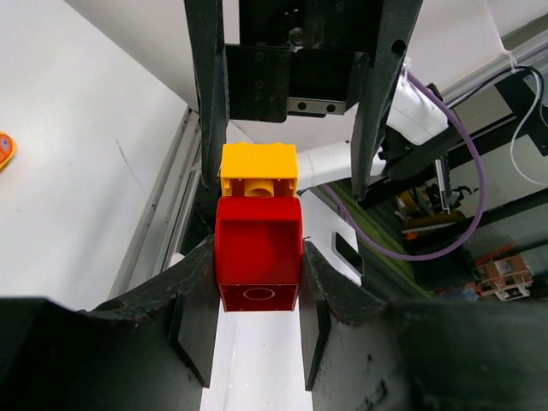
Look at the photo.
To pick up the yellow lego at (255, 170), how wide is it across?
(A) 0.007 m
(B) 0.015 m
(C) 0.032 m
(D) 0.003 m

C

